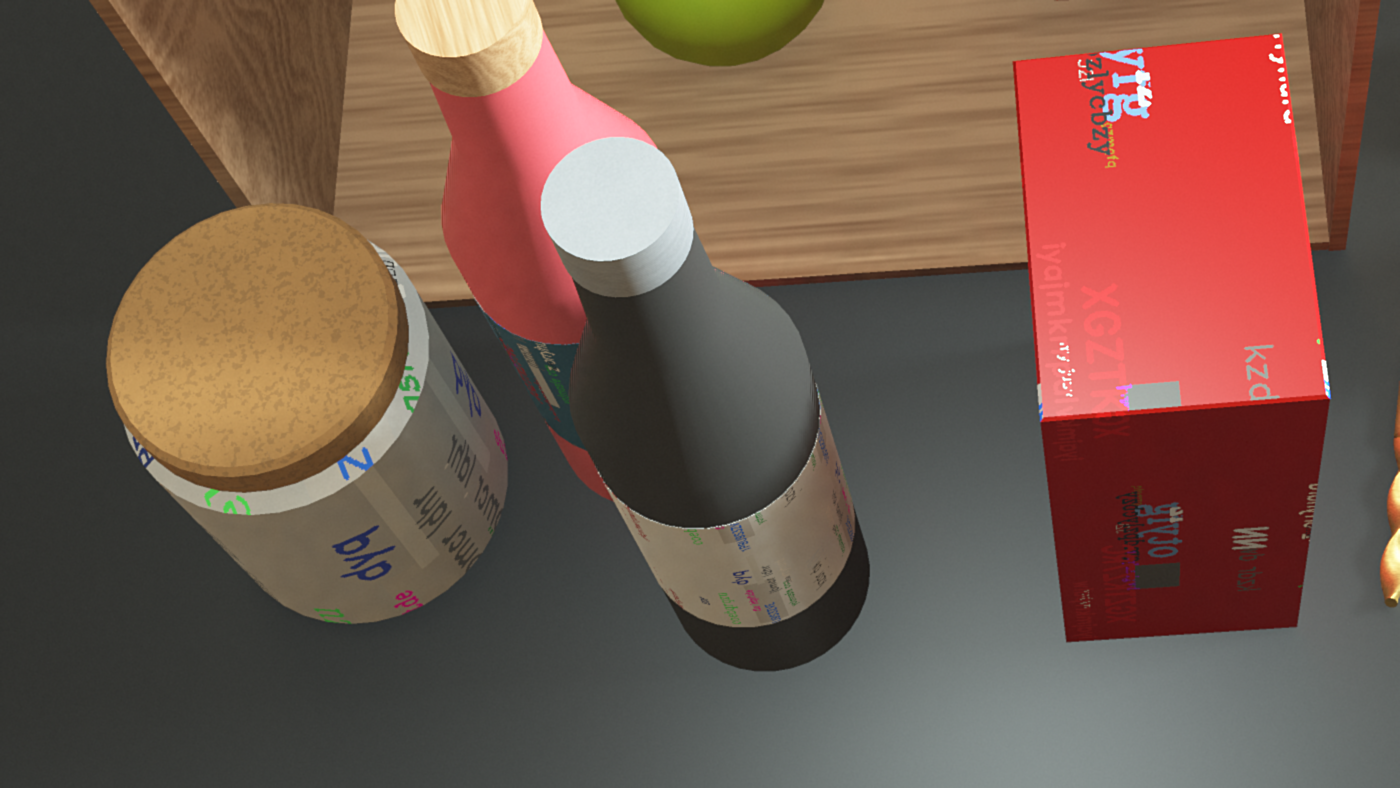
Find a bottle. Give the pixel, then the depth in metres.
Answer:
(703, 419), 0.569 metres

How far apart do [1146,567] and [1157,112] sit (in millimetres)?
128

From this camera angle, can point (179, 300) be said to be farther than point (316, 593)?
No

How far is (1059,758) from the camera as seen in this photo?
68.4 centimetres

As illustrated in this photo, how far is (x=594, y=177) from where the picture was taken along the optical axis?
0.518m

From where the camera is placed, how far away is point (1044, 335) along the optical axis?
564 millimetres

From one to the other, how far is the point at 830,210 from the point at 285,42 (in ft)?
0.584

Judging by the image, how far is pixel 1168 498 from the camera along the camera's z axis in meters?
0.599

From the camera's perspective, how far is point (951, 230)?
2.473ft

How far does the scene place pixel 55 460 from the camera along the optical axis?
2.562ft

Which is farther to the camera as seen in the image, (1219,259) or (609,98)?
(609,98)

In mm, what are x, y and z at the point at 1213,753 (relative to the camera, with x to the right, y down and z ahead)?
(143, 100, 677)

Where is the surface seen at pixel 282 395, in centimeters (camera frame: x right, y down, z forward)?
(-11.1, 0.0, 64.3)

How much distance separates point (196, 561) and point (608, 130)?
237 millimetres

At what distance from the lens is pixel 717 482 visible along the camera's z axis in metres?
0.584

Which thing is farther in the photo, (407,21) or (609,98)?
(609,98)

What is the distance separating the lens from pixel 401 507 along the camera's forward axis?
67.9 cm

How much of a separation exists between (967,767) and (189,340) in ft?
0.810

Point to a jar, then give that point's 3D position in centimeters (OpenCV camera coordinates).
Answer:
(308,412), at (-10.3, 0.5, 64.0)
